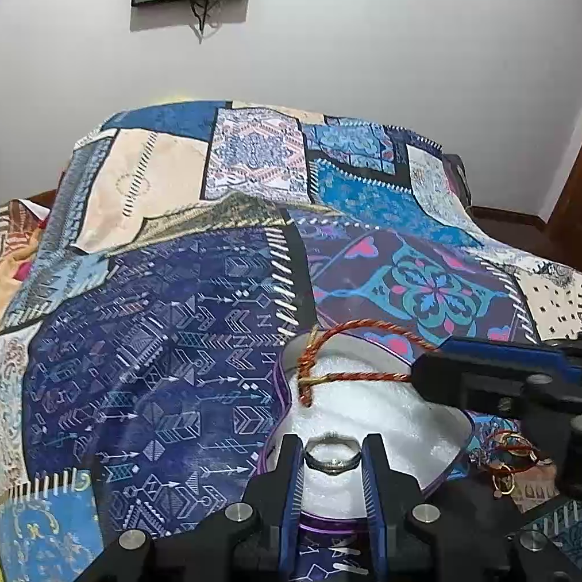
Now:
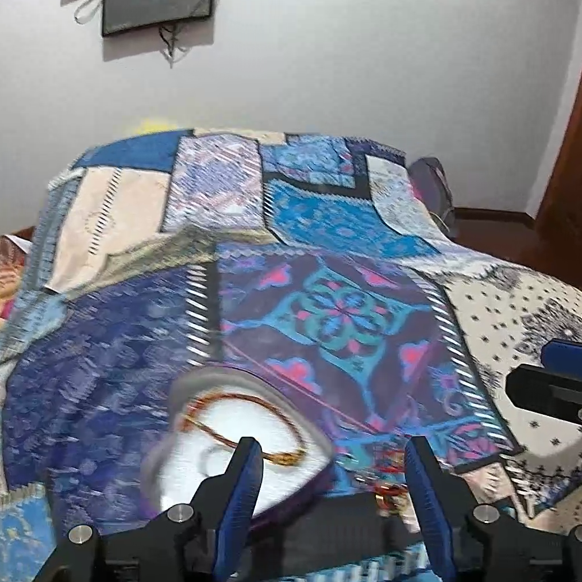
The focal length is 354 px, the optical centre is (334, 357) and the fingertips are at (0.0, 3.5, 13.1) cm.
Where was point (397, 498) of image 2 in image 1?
[508, 479]
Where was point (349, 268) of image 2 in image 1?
[427, 248]
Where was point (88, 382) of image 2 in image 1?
[153, 345]
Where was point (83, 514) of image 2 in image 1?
[148, 511]
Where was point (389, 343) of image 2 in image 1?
[479, 325]
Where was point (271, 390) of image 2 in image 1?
[397, 363]
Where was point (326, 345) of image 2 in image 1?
[423, 321]
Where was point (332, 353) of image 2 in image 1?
[429, 330]
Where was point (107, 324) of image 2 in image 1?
[172, 280]
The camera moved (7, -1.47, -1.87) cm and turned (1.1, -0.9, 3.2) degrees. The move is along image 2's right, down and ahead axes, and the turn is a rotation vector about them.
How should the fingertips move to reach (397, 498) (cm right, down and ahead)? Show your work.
Same point in image 1: (508, 479)
Lens distortion: too large to triangulate
Estimated depth ≈ 19.7 cm
Right of the camera ≈ 3.7 cm
Down from the camera ≈ 8.5 cm
Offset = (right, down, depth) - fingertips = (3.7, 8.5, 19.7) - (0.0, 3.5, 13.1) = (3.7, 5.0, 6.6) cm
If I closed now, would that point be between the fingertips? no
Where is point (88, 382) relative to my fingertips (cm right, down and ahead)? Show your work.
Same point in image 1: (153, 345)
Lens distortion: too large to triangulate
Estimated depth ≈ 19.7 cm
Right of the camera ≈ -16.7 cm
Down from the camera ≈ 1.7 cm
Offset = (right, down, depth) - fingertips = (-16.7, 1.7, 19.7) - (0.0, 3.5, 13.1) = (-16.7, -1.8, 6.6) cm
If I closed now, would that point be between the fingertips? no
